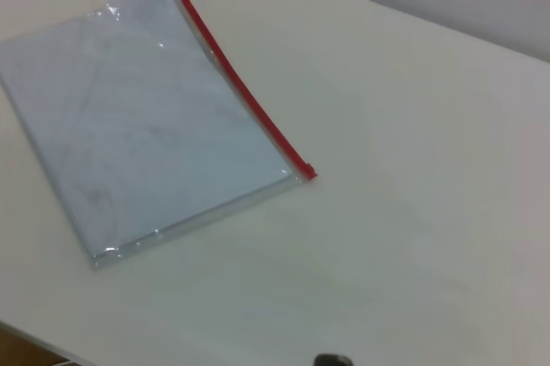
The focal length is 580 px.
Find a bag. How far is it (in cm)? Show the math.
Position in the image: (146, 135)
Opposite edges: (42, 166), (233, 71)
Apparent span = √((233 - 42)² + (166 - 71)²) = 213 px
Physical span ≈ 23.5 cm
Distance from the camera = focal length × physical span / apparent span = 580 × 23.5 / 213 = 64.0 cm
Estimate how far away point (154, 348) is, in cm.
48.5
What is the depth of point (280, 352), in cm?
49.2
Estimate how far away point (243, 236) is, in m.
0.549
